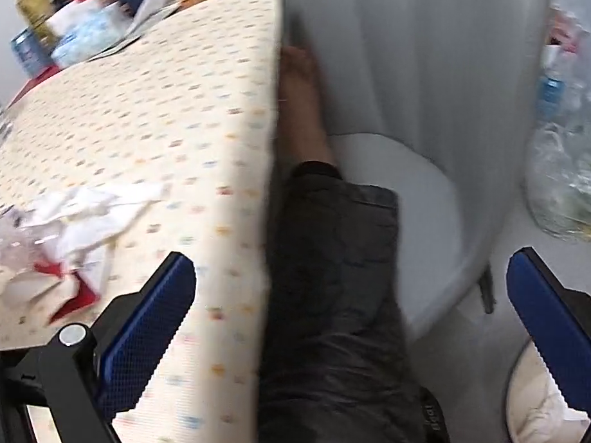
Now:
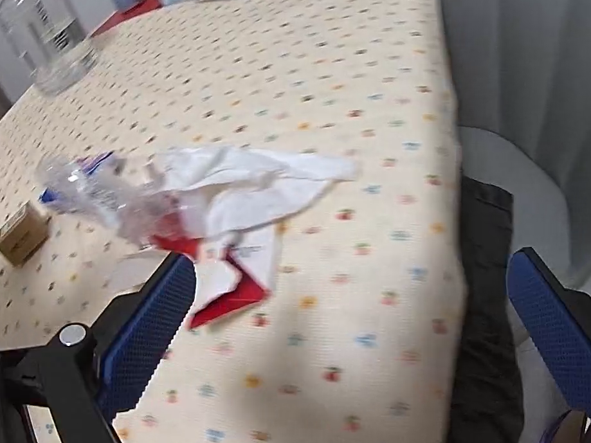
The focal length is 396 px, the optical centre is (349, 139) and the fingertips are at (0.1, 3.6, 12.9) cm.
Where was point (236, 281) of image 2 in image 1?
[77, 289]
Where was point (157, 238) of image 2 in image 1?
[35, 265]
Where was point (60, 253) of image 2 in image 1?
out of view
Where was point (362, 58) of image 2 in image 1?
[193, 93]
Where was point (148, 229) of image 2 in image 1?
[24, 259]
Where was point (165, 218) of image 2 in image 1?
[35, 248]
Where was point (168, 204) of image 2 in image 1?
[34, 238]
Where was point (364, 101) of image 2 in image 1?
[184, 131]
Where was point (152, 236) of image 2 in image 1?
[32, 264]
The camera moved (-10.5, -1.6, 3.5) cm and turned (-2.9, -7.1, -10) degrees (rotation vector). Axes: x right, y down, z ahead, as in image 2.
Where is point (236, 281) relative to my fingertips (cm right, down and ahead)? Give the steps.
In image 1: (77, 289)
Lens distortion: too large to triangulate
Depth ≈ 18.6 cm
Right of the camera ≈ -5.8 cm
Down from the camera ≈ 7.2 cm
Offset = (right, down, depth) - fingertips = (-5.8, 7.2, 18.6) - (0.1, 3.6, 12.9) = (-5.9, 3.6, 5.7) cm
Between the fingers? no
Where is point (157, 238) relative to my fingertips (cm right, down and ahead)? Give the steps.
In image 1: (35, 265)
Lens distortion: too large to triangulate
Depth ≈ 19.8 cm
Right of the camera ≈ -10.7 cm
Down from the camera ≈ 5.5 cm
Offset = (right, down, depth) - fingertips = (-10.7, 5.5, 19.8) - (0.1, 3.6, 12.9) = (-10.8, 1.9, 6.9) cm
Between the fingers? no
